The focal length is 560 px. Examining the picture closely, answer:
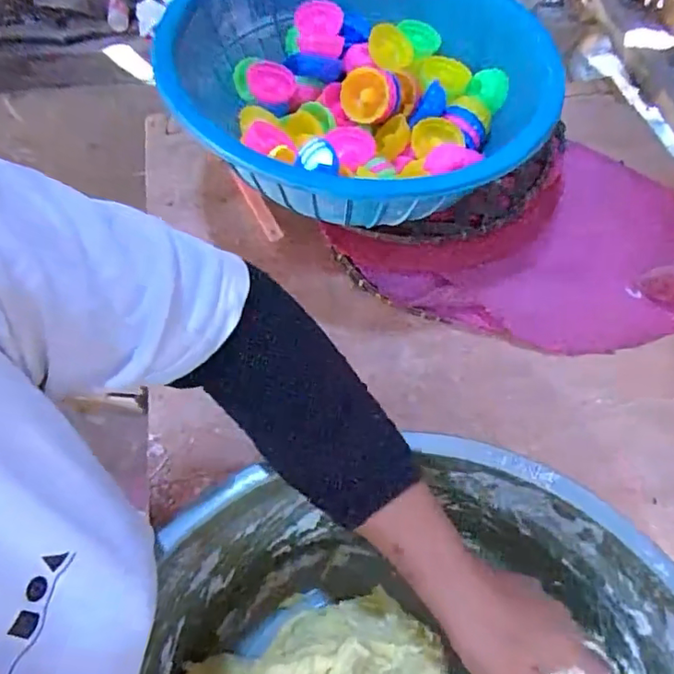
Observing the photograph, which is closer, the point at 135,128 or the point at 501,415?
the point at 501,415

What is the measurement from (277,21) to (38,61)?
1.803 feet

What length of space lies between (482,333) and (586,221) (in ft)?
0.701

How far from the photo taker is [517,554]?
0.445 metres

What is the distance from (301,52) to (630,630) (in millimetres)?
674

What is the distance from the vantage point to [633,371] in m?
0.611

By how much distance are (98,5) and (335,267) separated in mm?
709

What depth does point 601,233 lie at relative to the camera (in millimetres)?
682

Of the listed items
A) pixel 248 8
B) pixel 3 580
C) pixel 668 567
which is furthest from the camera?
pixel 248 8

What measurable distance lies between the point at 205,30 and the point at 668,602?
717 mm

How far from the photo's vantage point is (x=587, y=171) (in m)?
0.741

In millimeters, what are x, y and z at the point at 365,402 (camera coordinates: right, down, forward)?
(19, 42, 368)

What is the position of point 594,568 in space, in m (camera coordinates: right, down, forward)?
(0.182, 0.162, 0.398)

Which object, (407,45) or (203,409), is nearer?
(203,409)

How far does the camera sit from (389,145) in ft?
2.180

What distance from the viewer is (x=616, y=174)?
743 mm

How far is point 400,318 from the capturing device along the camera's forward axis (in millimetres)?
638

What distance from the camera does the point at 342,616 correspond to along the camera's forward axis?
0.438 m

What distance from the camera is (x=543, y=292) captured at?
64.5 cm

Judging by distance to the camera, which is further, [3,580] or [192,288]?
[192,288]

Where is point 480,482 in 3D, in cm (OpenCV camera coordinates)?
(10.4, 10.5, 40.7)

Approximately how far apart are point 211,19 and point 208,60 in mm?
44

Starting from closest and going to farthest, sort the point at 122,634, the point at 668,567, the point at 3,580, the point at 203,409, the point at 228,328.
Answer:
1. the point at 3,580
2. the point at 122,634
3. the point at 228,328
4. the point at 668,567
5. the point at 203,409
